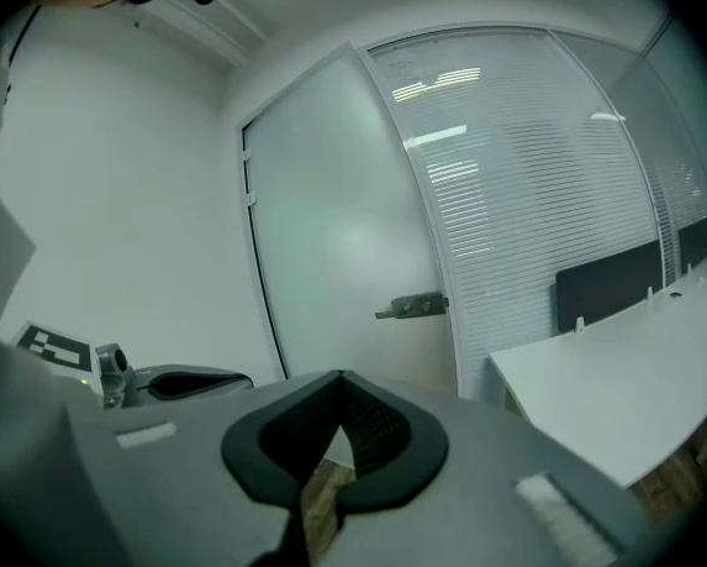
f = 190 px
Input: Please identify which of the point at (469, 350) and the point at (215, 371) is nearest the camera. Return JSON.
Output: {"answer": "point at (215, 371)"}
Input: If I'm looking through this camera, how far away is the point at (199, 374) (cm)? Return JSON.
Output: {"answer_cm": 13.0}
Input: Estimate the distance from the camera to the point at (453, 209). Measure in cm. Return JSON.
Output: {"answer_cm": 62.1}
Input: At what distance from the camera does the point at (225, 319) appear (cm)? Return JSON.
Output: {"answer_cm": 88.1}
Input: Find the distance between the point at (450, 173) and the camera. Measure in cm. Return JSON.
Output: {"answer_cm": 60.6}
